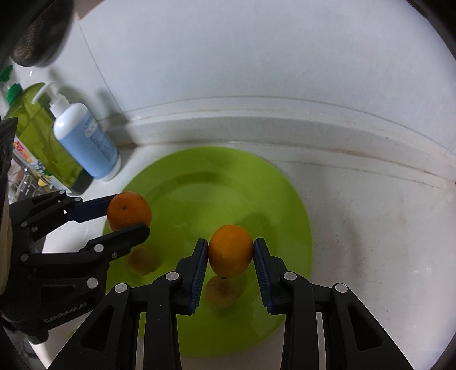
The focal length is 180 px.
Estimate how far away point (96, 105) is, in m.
0.200
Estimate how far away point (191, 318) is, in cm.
12.5
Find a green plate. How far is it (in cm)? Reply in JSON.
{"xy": [195, 190], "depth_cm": 19.3}
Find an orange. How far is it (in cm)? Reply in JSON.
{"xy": [230, 251], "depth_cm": 10.7}
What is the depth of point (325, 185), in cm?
18.2
